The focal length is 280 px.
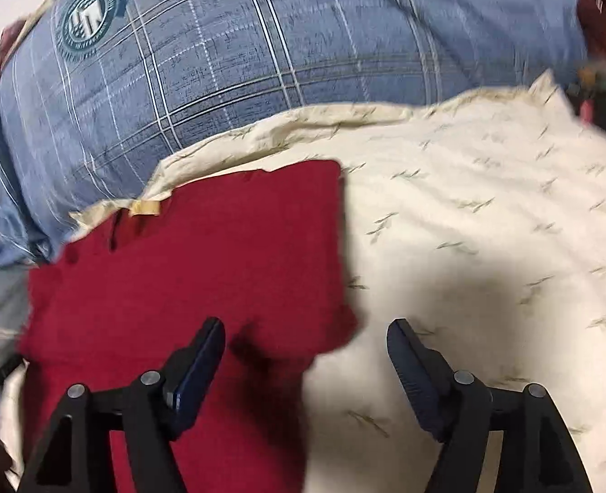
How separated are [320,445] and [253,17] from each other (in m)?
0.363

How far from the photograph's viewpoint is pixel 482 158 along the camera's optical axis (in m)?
0.182

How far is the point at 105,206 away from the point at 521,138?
1.732 feet

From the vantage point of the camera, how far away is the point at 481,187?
16.5 centimetres

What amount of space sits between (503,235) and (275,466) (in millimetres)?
172

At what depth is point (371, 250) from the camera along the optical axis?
16.2 cm

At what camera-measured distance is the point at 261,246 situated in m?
0.167

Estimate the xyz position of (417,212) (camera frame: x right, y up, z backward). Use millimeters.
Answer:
(74, 22, -169)

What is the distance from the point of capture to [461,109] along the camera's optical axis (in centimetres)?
24.4

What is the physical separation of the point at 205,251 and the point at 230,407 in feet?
0.352

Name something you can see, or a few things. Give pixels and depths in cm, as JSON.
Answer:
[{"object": "cream cloth", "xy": [501, 231], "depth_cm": 13.8}, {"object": "shirt", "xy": [206, 263], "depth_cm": 17.4}]

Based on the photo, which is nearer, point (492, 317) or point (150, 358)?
point (492, 317)

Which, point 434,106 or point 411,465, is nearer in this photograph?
point 411,465

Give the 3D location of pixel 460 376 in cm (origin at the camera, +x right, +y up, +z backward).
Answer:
(4.9, -4.0, -6.9)

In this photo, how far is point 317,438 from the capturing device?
101 millimetres

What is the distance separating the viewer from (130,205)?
13.68 inches

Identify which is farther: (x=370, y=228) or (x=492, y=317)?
(x=370, y=228)

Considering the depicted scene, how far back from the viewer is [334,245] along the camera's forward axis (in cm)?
14.8
